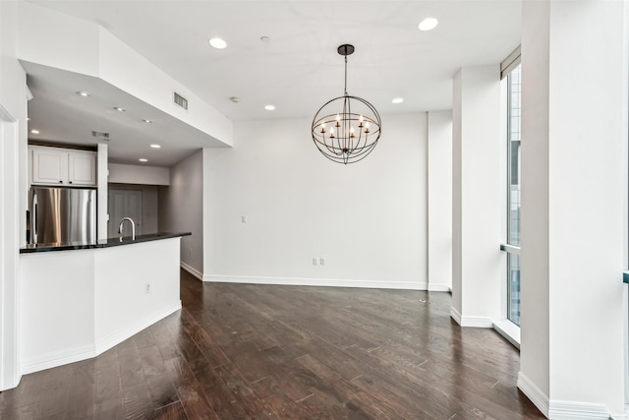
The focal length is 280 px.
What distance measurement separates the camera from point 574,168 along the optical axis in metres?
1.70

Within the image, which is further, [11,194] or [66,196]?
[66,196]

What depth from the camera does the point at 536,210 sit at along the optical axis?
1854 mm

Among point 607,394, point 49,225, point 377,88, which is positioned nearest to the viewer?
point 607,394

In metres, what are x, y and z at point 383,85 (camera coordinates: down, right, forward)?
(-1.63, 0.90, 3.59)

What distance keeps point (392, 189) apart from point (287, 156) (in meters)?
1.94

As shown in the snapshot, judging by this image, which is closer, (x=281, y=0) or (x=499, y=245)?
(x=281, y=0)

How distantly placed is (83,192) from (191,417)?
15.9 feet

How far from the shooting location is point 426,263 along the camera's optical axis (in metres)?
4.61

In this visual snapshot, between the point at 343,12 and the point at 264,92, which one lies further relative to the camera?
the point at 264,92

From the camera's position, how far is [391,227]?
4.70 meters

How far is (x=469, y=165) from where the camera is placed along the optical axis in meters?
3.16

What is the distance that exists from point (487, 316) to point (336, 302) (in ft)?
6.10

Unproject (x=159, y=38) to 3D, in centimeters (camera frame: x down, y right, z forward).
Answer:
(-161, -146, 260)

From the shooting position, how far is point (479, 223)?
3152mm

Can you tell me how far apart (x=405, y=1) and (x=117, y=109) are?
10.5 ft

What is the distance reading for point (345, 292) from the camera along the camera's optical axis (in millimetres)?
4461

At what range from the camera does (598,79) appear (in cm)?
169

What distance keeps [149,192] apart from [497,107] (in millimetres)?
8854

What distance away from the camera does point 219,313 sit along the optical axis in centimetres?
353

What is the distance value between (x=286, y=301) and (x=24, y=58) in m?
3.63

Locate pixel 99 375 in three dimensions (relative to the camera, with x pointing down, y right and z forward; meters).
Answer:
(1.30, -1.69, 2.17)

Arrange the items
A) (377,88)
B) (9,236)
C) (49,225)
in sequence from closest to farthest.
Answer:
1. (9,236)
2. (377,88)
3. (49,225)
